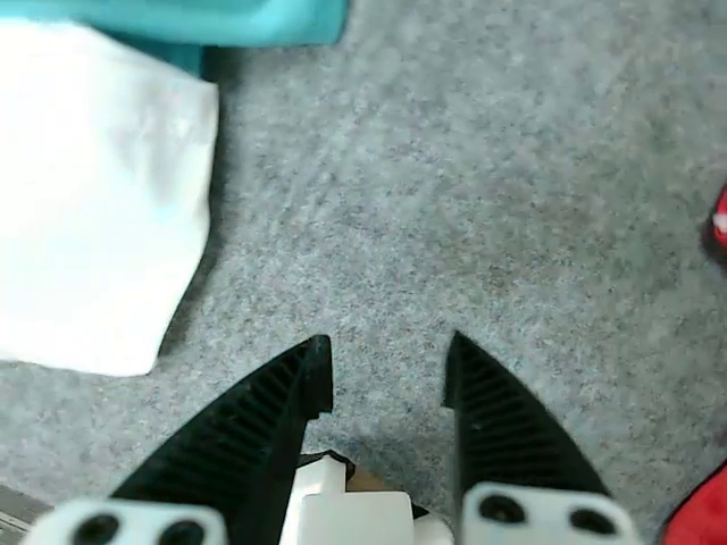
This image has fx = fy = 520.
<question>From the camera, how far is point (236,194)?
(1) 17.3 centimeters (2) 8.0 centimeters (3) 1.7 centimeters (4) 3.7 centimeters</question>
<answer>(1)</answer>
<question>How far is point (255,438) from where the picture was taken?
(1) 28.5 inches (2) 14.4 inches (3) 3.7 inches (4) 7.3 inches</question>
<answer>(3)</answer>
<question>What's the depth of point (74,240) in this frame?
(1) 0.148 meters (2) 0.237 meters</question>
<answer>(1)</answer>
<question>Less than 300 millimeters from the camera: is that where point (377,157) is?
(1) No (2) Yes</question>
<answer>(2)</answer>
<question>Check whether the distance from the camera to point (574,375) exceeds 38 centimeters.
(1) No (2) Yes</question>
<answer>(1)</answer>
